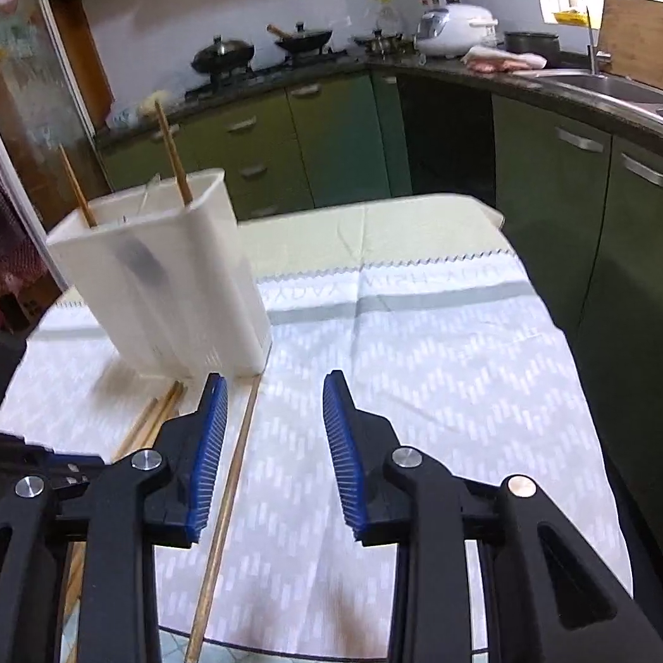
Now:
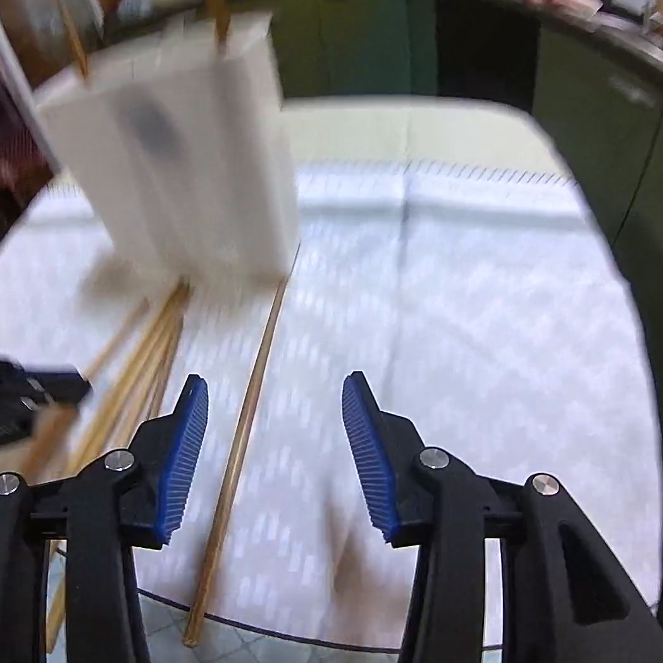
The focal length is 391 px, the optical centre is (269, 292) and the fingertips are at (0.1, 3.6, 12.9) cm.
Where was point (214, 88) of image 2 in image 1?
[184, 232]
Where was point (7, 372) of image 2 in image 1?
[42, 455]
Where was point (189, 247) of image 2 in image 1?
[180, 354]
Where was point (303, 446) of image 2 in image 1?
[278, 501]
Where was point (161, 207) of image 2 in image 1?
[155, 324]
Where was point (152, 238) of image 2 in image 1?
[150, 349]
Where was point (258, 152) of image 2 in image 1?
[222, 279]
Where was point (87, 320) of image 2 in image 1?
[100, 416]
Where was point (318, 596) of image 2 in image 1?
[295, 618]
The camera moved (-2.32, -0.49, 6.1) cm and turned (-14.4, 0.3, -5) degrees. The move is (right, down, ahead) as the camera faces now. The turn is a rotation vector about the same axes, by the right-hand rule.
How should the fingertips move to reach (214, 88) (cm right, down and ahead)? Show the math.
In image 1: (184, 232)
Lens distortion: too large to triangulate
Depth by eye: about 15.8 cm
Right of the camera: about -2.5 cm
Down from the camera: about -9.2 cm
Offset = (right, down, depth) - fingertips = (-2.5, -9.2, 15.8) - (0.1, 3.6, 12.9) = (-2.6, -12.8, 2.9) cm
Between the fingers? no
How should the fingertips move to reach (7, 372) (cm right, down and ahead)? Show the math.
In image 1: (42, 455)
Lens distortion: too large to triangulate
Depth by eye: about 19.6 cm
Right of the camera: about -16.0 cm
Down from the camera: about 4.9 cm
Offset = (right, down, depth) - fingertips = (-16.0, 4.9, 19.6) - (0.1, 3.6, 12.9) = (-16.1, 1.3, 6.7) cm
Between the fingers? no
